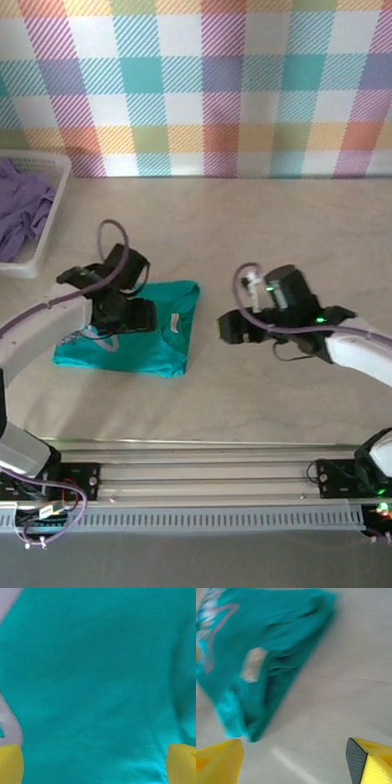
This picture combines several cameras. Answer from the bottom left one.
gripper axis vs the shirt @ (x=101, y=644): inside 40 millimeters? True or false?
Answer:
True.
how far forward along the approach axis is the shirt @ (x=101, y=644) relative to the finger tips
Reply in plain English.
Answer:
The axial distance from the jaws to the shirt @ (x=101, y=644) is 7.1 centimeters.
